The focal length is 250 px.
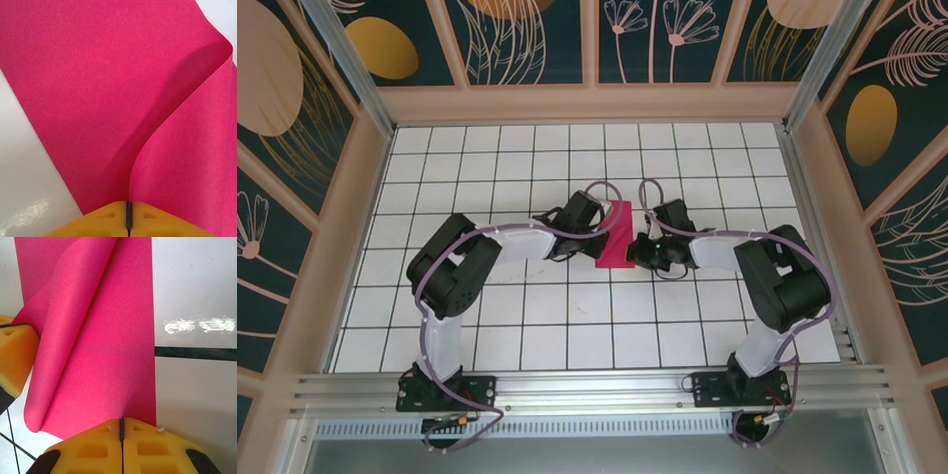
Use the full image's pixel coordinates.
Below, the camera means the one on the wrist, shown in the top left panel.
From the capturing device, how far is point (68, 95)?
102 mm

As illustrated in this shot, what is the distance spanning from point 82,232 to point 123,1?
98 mm

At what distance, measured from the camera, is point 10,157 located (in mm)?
95

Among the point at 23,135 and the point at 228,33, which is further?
the point at 228,33

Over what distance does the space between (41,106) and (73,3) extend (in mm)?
48

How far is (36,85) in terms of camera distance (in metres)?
0.101

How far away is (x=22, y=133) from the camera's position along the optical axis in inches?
3.82

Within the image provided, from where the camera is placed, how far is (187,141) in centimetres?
10.2

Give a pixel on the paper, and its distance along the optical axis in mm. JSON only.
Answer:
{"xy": [115, 68], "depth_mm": 107}

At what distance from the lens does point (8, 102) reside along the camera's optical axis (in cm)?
9.8

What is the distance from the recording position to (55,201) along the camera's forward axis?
94mm

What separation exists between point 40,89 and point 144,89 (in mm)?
44

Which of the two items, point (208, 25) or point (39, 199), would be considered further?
point (208, 25)

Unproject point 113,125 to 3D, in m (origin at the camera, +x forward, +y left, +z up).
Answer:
(0.103, 0.002, -0.003)

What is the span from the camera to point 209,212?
0.098m

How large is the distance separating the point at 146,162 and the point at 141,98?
0.028m

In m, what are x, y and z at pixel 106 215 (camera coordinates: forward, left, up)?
(0.079, 0.004, -0.032)
